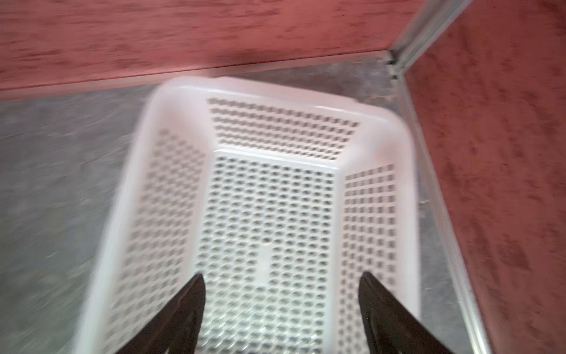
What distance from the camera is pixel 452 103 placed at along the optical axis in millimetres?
304

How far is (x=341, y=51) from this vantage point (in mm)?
352

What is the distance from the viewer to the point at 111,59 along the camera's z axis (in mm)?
283

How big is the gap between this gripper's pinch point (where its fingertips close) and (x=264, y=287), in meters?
0.183

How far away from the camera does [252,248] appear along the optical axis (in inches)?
10.38

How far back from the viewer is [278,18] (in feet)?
0.890

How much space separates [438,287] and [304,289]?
0.187 meters

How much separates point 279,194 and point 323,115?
0.119 metres

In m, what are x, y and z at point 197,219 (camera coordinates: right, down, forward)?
(-0.110, 0.059, 0.264)

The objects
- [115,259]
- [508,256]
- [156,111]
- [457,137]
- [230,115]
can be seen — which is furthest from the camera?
[457,137]

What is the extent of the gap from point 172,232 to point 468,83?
429 mm

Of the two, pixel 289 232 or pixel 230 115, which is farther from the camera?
pixel 289 232

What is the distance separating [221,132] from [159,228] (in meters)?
0.124

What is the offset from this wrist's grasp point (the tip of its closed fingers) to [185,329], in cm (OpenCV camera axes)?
(-3.6, 0.7, -1.7)

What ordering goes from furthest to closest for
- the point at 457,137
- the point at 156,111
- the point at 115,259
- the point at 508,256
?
the point at 457,137 → the point at 508,256 → the point at 156,111 → the point at 115,259

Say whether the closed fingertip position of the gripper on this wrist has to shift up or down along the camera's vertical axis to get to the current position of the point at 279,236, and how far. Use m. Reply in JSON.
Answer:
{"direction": "down", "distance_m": 0.031}

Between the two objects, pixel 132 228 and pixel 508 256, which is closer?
pixel 132 228

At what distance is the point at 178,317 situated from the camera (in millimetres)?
71

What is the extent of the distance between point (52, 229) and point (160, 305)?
0.584 feet

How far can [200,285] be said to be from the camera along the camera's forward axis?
0.293 ft

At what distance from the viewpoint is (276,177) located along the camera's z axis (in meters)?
0.285

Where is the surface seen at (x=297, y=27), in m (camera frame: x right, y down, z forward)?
(0.027, -0.199, 0.292)

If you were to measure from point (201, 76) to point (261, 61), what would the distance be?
3.93 inches

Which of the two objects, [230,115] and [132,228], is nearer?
[132,228]

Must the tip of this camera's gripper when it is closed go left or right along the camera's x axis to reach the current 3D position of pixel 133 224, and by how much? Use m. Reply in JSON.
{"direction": "left", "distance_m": 0.121}

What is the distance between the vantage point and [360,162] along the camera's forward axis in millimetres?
265

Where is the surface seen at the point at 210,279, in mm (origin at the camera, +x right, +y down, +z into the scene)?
(-88, 127, 252)
